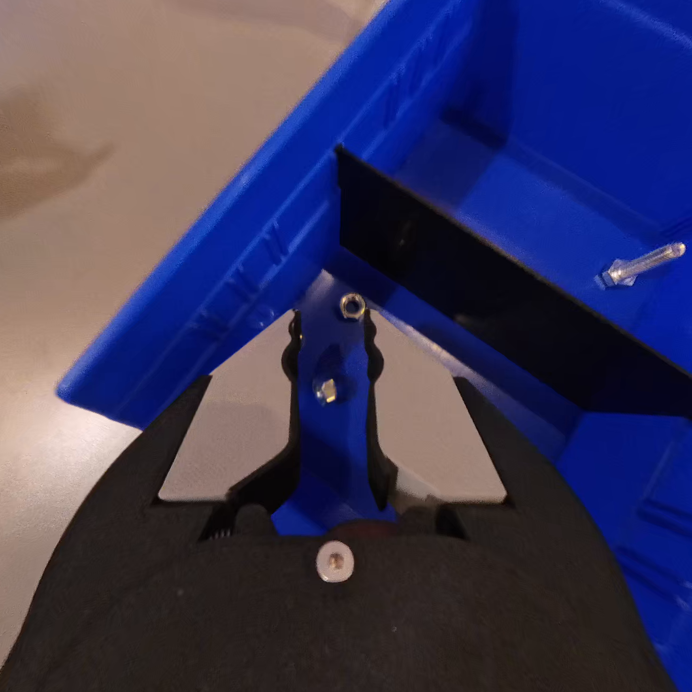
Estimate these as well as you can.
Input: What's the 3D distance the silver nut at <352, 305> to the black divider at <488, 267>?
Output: 8.5 centimeters
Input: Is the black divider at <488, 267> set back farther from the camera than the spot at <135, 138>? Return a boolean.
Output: False
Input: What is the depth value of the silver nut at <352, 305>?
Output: 20.1 centimeters
